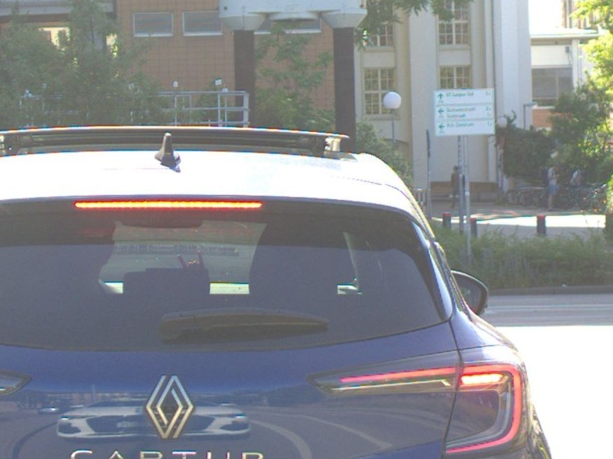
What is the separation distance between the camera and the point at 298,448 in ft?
16.1

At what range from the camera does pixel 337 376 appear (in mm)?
4937

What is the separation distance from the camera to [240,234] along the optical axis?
522 cm

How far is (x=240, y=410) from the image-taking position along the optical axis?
4827mm

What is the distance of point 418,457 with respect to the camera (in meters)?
4.91

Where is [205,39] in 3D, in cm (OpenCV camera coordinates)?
(-332, -620, 7941)

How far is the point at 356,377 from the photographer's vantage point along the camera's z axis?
496 cm

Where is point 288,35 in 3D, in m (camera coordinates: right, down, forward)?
(-0.51, -5.35, 67.17)

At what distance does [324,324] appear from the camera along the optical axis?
5033 millimetres

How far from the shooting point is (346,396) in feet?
16.2

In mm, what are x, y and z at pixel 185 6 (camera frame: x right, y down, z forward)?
(-3976, -7287, 79344)

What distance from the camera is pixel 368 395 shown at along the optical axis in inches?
193

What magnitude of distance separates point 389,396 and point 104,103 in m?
36.2

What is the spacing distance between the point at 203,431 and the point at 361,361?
0.41 metres

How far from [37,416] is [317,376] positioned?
0.57 metres
